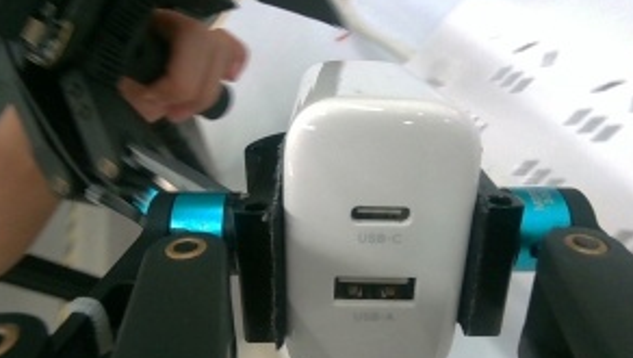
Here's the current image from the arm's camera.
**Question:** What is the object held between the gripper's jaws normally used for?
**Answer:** Charging electronic devices

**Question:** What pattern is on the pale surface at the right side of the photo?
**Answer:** It has groups of dark slanted marks spaced across it.

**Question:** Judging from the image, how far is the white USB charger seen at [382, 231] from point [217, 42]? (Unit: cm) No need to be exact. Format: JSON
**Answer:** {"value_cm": 18}

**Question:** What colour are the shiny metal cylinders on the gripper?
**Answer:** Bright blue

